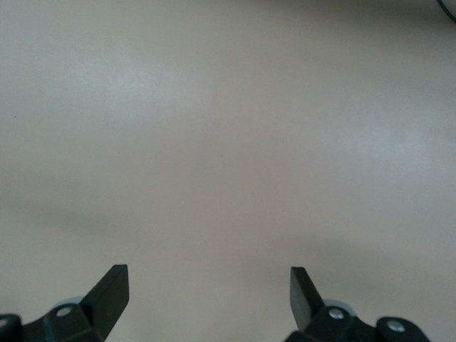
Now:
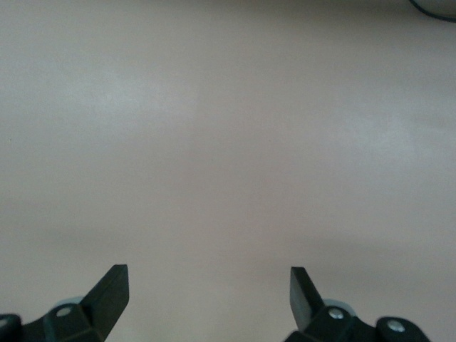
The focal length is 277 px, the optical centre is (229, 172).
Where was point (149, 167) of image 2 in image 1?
[156, 158]
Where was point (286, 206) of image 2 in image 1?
[294, 209]
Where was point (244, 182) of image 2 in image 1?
[253, 182]
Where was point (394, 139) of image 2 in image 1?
[410, 151]
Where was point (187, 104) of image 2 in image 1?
[201, 96]
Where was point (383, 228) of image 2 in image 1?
[390, 241]
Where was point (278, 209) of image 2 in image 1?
[285, 212]
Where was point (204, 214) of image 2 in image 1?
[208, 211]
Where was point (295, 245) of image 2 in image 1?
[299, 250]
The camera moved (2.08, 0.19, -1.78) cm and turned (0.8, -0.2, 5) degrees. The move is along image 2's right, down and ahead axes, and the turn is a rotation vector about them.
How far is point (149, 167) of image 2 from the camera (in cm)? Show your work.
Same point in image 1: (156, 158)
Lens distortion: small
Corrected for the turn = (156, 158) rotated by (-0.8, 0.2, -5) degrees = (156, 168)
Parallax in x = 156 − 149 = 7 px, too small to triangulate
Depth ≈ 58.7 cm
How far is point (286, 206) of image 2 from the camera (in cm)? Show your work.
Same point in image 1: (294, 209)
Lens distortion: small
Corrected for the turn = (294, 209) rotated by (-0.8, 0.2, -5) degrees = (298, 207)
Parallax in x = 298 − 286 = 12 px
Pixels from centre = 298 − 229 = 69 px
Depth = (focal length × move right − pixels from centre × move ahead) / parallax = (277 × 2.08 − 69 × (-1.78)) / 12 = (576.16 − (-122.82)) / 12 = 698.98 / 12 = 58.2 cm
